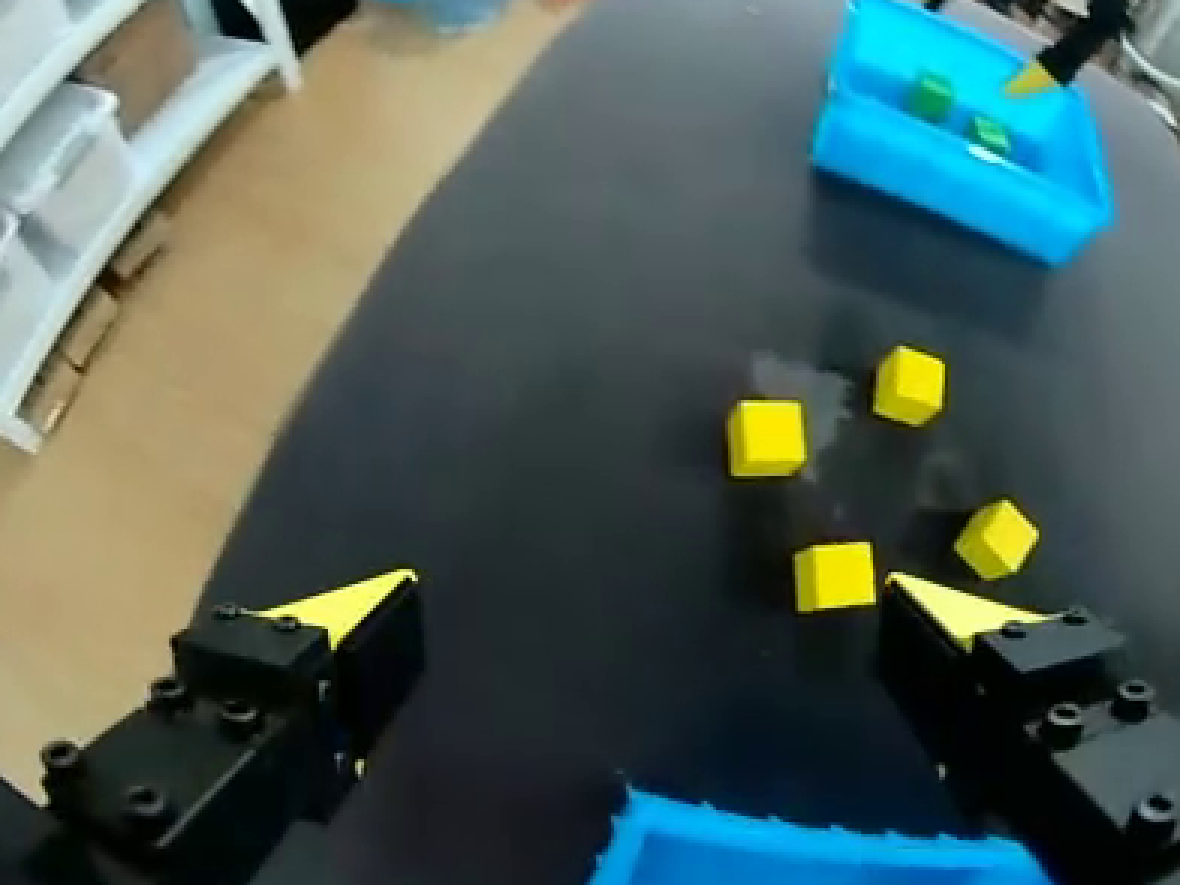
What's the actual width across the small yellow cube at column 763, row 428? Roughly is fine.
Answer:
4 centimeters
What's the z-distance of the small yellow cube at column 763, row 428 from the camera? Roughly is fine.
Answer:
31 centimeters
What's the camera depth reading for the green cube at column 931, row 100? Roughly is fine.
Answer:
45 centimeters
